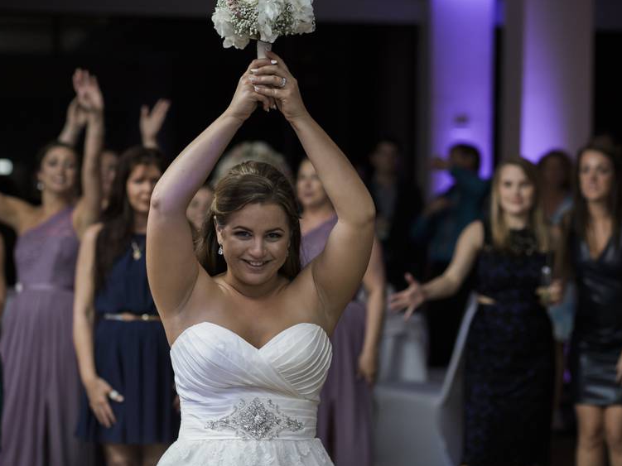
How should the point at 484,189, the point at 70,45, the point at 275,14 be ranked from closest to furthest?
1. the point at 275,14
2. the point at 484,189
3. the point at 70,45

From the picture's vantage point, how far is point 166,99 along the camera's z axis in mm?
16833

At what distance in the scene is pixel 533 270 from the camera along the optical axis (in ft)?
25.9

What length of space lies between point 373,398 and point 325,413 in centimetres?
80

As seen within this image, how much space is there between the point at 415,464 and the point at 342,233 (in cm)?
590

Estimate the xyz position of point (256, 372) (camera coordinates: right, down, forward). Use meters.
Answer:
(-0.12, 0.29, 4.13)

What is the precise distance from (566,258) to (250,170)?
4.27 metres

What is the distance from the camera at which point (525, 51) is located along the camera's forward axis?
1435 centimetres

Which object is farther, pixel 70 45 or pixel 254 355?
pixel 70 45

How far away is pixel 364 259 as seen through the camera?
14.2 feet

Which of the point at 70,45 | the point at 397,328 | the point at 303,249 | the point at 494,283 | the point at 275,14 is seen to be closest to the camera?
the point at 275,14

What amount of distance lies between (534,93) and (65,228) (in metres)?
6.16

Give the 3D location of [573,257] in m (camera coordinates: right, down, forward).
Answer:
(1.11, 0.11, 8.32)

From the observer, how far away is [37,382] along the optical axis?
8764 millimetres

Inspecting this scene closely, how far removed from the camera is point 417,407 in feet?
32.3

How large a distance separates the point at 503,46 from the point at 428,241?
2.41m

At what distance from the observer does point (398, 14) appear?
17.1 metres

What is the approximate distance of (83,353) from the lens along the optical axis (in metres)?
7.35

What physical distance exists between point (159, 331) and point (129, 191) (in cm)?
54

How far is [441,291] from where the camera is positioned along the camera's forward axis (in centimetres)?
767

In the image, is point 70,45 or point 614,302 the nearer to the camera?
point 614,302

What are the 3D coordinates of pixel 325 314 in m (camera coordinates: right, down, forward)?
(0.03, 0.18, 4.39)

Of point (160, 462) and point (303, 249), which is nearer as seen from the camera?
point (160, 462)
